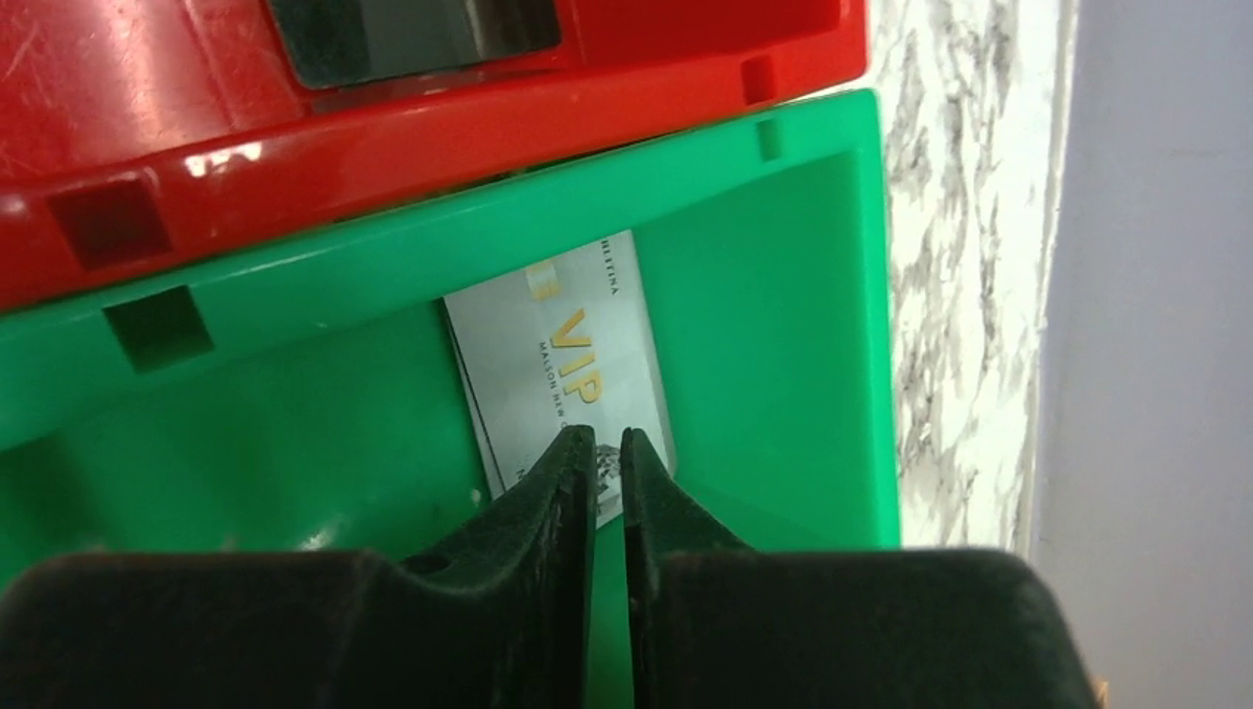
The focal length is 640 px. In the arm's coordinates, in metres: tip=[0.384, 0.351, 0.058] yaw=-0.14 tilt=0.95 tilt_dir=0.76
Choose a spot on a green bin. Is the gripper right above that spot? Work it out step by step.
Green bin: at (237, 412)
Going straight down, the gripper lands at: (540, 415)
Offset right in the picture ≈ -0.068 m
Offset up in the picture ≈ 0.012 m
Picture right, in the arm's axes = (cos(yaw), sin(yaw)) = (cos(-0.14), sin(-0.14)) = (0.990, -0.140)
Picture up, in the arm's axes = (-sin(yaw), cos(yaw)) = (0.140, 0.990)
Move = offset right × picture right + offset up × picture up = -0.068 × (0.990, -0.140) + 0.012 × (0.140, 0.990) = (-0.066, 0.021) m
New position = tip + move = (0.384, 0.351) + (-0.066, 0.021) = (0.318, 0.372) m
Distance to move = √((-0.066)² + 0.021²) = 0.069 m
Lined up (within 0.02 m)? 0.069 ≥ 0.02, so no
